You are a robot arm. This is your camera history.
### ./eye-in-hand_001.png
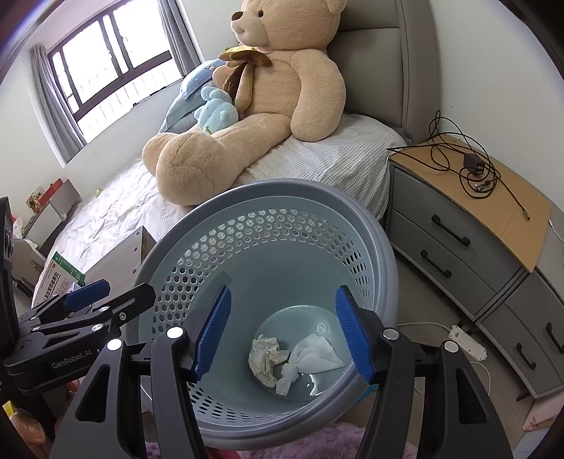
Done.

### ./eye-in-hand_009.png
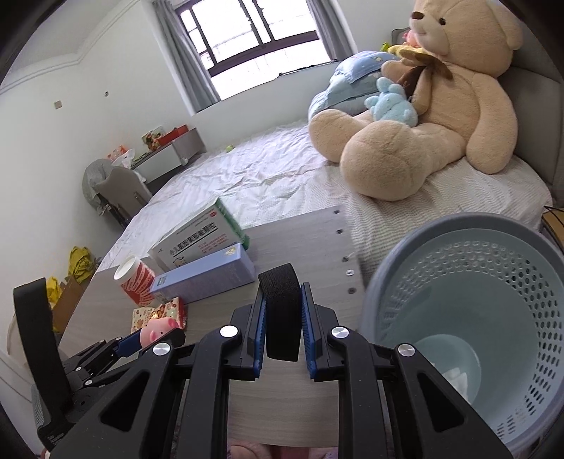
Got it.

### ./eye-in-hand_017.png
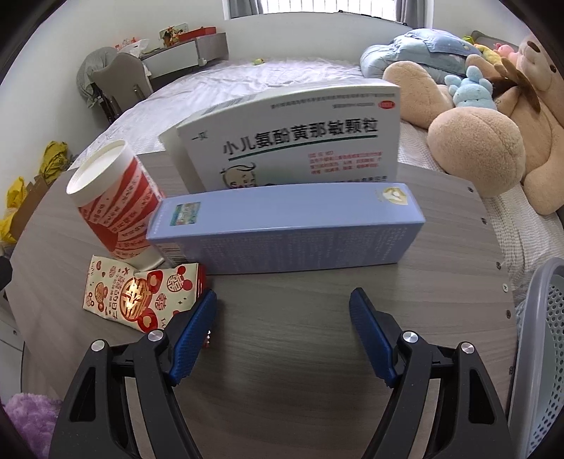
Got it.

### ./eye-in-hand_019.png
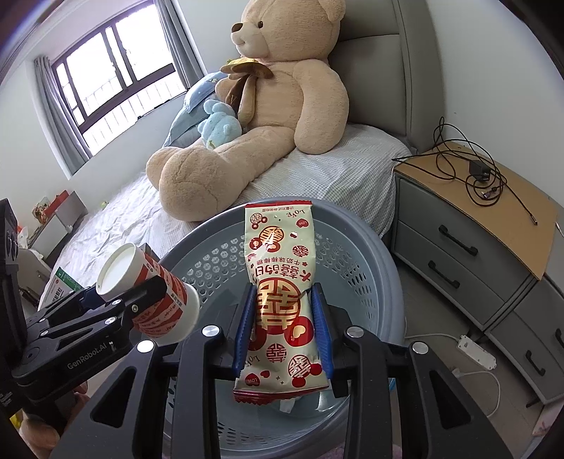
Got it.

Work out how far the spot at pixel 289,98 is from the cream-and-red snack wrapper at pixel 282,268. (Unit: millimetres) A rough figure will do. It comes to 689 mm.
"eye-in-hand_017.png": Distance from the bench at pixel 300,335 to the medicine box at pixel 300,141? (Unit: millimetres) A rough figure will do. 106 mm
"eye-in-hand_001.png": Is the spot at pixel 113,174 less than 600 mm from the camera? no
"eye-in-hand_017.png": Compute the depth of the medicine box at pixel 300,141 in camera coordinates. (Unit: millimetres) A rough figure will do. Roughly 107 mm.
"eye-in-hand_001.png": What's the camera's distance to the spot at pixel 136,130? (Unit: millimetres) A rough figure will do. 1247 mm, roughly.
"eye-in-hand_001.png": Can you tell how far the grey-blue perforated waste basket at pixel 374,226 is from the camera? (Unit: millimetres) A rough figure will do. Depth: 155 mm.
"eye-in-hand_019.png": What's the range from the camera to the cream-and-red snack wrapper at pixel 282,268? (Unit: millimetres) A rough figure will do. It's 119 mm away.
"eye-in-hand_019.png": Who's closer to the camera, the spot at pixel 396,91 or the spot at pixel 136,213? That's the spot at pixel 396,91.
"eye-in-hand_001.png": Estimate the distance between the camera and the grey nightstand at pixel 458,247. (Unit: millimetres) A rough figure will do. Close to 439 mm.
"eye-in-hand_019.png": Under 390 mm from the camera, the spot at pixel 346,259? yes
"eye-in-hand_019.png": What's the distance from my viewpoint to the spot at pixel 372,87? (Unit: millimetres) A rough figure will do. The depth is 536 mm.
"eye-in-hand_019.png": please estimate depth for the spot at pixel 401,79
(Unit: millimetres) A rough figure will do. That's 445 mm.
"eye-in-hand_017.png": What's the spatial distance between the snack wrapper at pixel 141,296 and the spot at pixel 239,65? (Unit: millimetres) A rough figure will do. That's roughly 1433 mm.
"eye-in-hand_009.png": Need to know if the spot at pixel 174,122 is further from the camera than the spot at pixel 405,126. yes
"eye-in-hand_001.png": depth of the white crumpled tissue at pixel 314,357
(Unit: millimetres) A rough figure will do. It's about 322 mm away.
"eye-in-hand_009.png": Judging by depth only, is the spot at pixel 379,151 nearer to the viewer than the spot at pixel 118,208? yes
